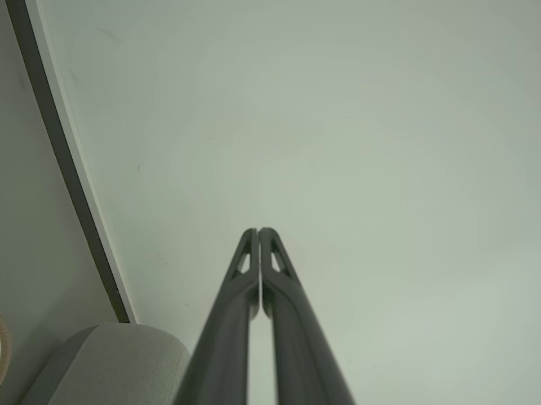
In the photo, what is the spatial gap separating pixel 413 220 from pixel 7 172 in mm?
929

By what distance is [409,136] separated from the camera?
627 millimetres

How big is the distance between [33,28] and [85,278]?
0.616 meters

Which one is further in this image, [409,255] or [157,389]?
[409,255]

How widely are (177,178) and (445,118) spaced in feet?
2.029

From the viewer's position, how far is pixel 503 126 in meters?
0.618

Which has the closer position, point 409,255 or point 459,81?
point 459,81

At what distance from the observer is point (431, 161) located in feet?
2.153

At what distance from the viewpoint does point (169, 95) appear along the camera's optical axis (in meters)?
0.572

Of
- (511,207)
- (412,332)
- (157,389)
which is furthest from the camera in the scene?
(412,332)

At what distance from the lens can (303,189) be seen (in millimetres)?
685

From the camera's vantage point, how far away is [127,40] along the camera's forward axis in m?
0.520

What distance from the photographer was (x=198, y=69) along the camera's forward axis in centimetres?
55.0

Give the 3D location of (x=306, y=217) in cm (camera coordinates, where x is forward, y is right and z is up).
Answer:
(72.3, 9.5, -4.1)

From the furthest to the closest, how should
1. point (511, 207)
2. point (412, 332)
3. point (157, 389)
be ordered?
point (412, 332) → point (511, 207) → point (157, 389)

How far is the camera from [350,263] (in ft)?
2.613

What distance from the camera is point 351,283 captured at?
0.835 metres

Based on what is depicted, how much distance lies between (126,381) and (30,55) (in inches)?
27.39

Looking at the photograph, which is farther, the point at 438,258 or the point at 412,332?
the point at 412,332

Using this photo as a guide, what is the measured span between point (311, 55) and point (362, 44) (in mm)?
97

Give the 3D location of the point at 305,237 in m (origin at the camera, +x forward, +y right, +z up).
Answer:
(0.751, 0.094, -0.094)

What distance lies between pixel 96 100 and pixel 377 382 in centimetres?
136.3

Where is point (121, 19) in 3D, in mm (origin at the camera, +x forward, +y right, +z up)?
(504, -282, 349)
